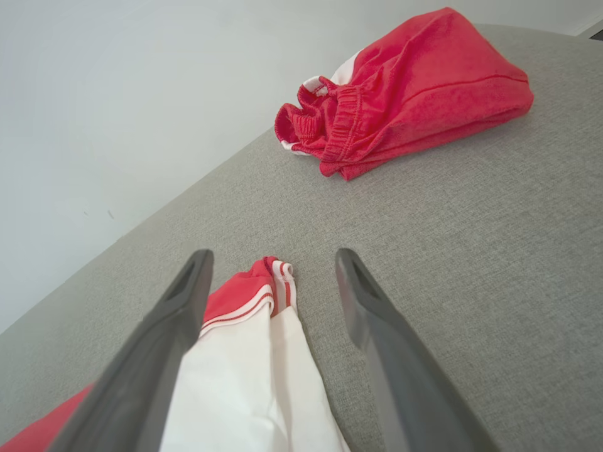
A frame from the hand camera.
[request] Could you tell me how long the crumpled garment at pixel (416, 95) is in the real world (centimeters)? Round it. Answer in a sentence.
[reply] The longest side of the crumpled garment at pixel (416, 95) is approximately 18 cm.
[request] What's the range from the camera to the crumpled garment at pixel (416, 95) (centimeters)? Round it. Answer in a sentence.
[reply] The range from the camera to the crumpled garment at pixel (416, 95) is 20 cm.
